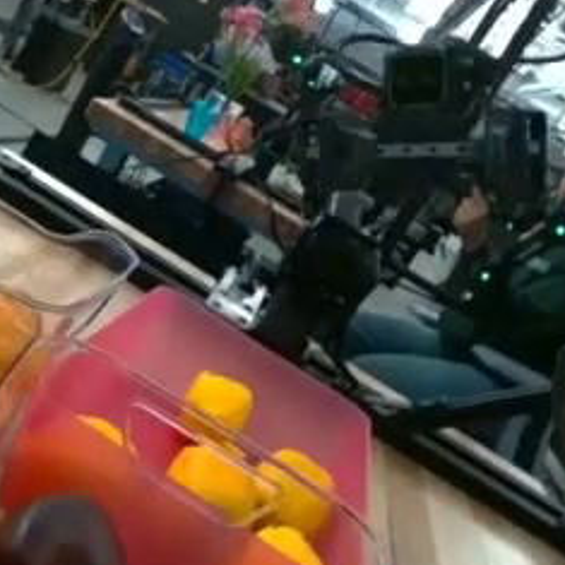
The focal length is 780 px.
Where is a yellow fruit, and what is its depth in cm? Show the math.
Location: (296, 508)
Opposite edges: (258, 467), (328, 514)
Size in pixels = sqrt((328 - 258)**2 + (514 - 467)**2) = 84 px
Real size ~ 4.8 cm
Depth = focal length * real size / size in pixels = 780 * 4.8 / 84 = 44.6 cm
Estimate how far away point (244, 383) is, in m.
0.598
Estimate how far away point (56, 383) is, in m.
0.432
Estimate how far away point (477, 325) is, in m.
2.180
